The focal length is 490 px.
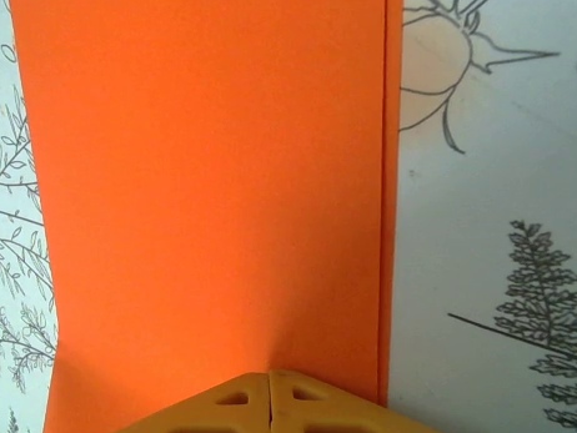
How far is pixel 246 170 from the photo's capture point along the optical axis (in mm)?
83

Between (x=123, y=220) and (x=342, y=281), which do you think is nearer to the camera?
(x=342, y=281)

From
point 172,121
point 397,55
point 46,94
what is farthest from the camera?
point 46,94

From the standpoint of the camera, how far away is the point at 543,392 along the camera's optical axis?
6.4cm

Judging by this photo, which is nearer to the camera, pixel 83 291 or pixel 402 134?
pixel 402 134

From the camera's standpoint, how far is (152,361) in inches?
4.43

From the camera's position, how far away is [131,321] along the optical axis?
0.114 m

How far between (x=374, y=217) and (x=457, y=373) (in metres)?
0.025

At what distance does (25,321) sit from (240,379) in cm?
10.0

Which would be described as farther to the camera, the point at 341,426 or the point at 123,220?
the point at 123,220

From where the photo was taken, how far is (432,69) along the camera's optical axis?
62 mm

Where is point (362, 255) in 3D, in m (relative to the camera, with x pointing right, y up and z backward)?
(0.011, -0.006, -0.074)

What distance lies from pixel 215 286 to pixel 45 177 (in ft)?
0.198

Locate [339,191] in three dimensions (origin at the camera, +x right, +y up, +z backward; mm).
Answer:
(7, 4, -74)

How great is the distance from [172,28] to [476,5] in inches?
1.99

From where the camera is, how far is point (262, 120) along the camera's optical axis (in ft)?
0.257

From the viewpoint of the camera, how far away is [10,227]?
143 millimetres

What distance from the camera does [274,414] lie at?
0.073m

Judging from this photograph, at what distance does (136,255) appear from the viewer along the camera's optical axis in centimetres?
10.7

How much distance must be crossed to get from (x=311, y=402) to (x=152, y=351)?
48mm

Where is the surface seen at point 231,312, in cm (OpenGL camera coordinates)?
(-1.1, -1.8, -9.3)

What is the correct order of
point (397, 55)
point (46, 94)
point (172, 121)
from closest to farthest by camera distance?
point (397, 55)
point (172, 121)
point (46, 94)
